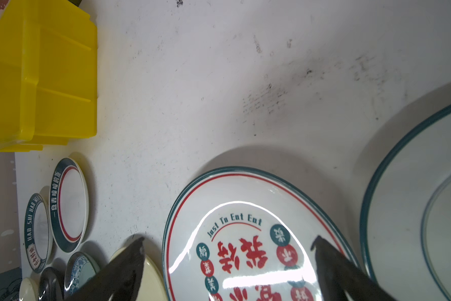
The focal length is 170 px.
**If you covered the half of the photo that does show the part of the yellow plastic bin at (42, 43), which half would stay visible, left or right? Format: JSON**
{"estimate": "right"}

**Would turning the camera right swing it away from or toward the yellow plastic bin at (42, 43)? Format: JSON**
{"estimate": "away from"}

